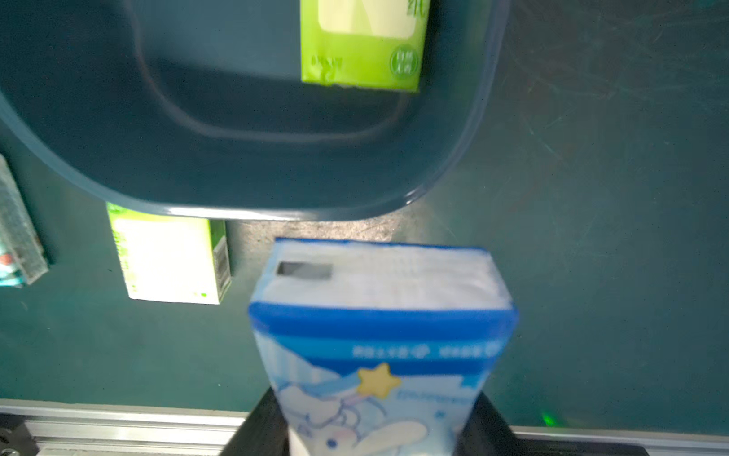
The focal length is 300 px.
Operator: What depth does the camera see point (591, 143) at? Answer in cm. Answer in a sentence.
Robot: The camera sees point (591, 143) at a depth of 18.1 centimetres.
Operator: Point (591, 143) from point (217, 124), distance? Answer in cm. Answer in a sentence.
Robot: The vector from point (591, 143) to point (217, 124) has a length of 21.3 centimetres.
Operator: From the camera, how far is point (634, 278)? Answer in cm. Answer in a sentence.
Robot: Along the camera's viewing axis, point (634, 278) is 22.7 centimetres out.
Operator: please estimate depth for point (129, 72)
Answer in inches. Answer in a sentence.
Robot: Point (129, 72) lies at roughly 5.3 inches from the camera.
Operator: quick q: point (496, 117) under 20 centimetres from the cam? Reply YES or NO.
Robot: YES
